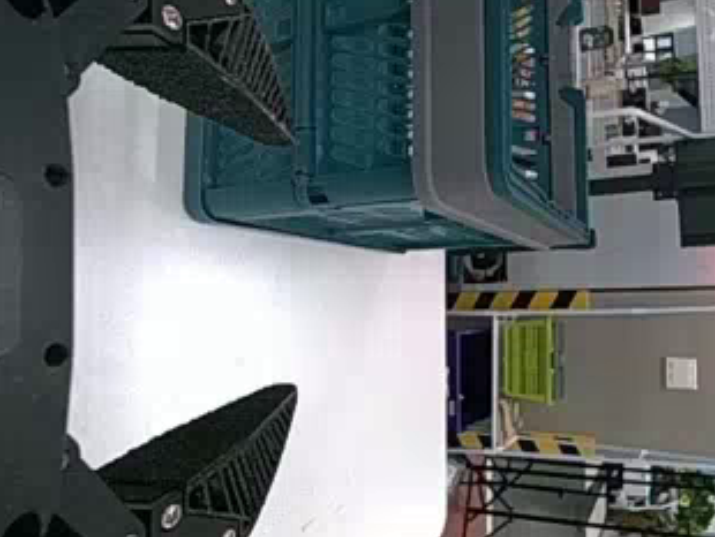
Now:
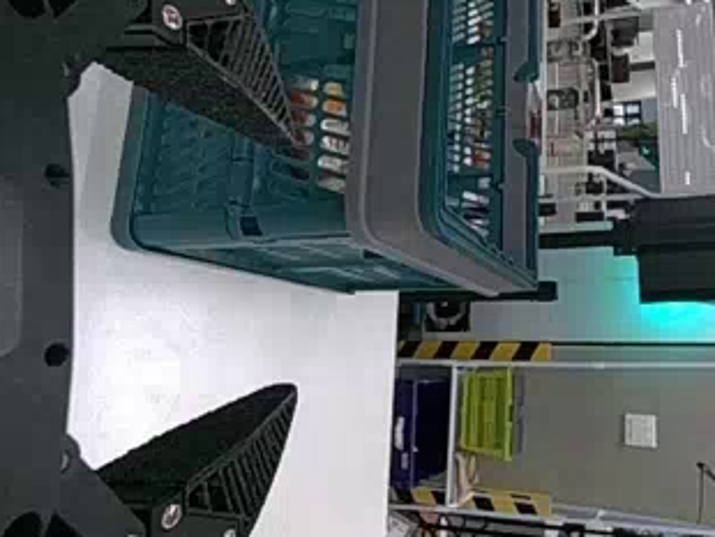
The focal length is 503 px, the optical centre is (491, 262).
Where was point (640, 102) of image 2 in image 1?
[672, 34]
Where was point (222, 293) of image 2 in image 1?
[286, 259]
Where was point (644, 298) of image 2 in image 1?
[685, 242]
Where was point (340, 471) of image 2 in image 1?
[402, 421]
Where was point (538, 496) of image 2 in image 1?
[583, 438]
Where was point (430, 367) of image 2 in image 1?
[470, 318]
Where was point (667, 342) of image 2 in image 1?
[708, 285]
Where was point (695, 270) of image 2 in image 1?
out of view
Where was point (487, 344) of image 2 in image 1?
[525, 294]
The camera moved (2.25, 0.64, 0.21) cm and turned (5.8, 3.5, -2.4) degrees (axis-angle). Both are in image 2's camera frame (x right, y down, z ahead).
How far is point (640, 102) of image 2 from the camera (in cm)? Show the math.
Same point in image 1: (672, 34)
Lens distortion: small
Corrected for the turn = (672, 34) rotated by (-5.8, -3.5, 2.4) degrees = (640, 103)
Disparity in y = 103 − 102 = 1 px, too small to triangulate
Depth by eye ≈ 769.1 cm
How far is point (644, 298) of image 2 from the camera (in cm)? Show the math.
Same point in image 1: (685, 242)
Lens distortion: small
Corrected for the turn = (685, 242) rotated by (-5.8, -3.5, 2.4) degrees = (650, 300)
Disparity in x = 650 − 644 = 6 px, too small to triangulate
Depth by eye ≈ 155.6 cm
